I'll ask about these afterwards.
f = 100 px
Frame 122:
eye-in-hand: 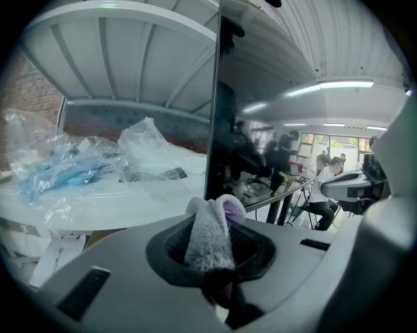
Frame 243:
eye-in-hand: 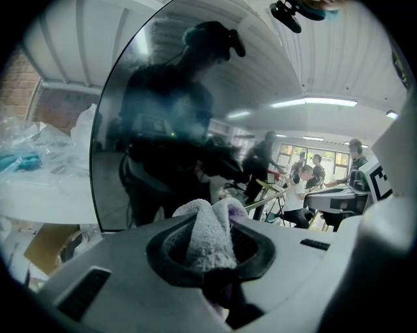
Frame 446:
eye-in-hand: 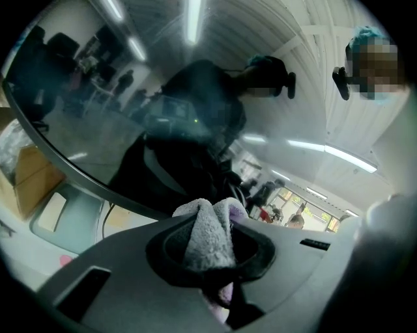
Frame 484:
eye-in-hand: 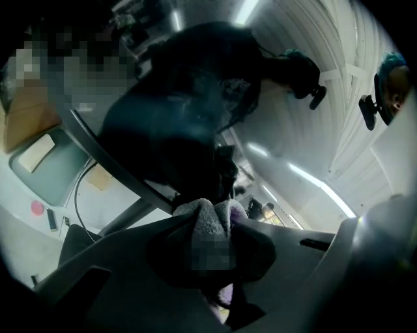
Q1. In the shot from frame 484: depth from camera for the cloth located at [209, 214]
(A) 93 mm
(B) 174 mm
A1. (A)

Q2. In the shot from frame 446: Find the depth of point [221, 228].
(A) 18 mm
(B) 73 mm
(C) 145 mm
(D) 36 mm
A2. (B)

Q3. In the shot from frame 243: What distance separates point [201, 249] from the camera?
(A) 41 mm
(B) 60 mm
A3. (B)

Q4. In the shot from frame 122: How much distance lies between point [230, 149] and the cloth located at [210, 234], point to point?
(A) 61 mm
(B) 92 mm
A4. (B)

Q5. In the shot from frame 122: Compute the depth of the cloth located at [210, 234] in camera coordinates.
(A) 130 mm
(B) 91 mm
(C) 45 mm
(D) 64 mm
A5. (D)

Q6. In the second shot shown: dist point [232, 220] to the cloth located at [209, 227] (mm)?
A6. 22 mm

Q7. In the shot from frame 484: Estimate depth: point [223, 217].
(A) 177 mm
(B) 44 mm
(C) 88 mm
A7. (C)

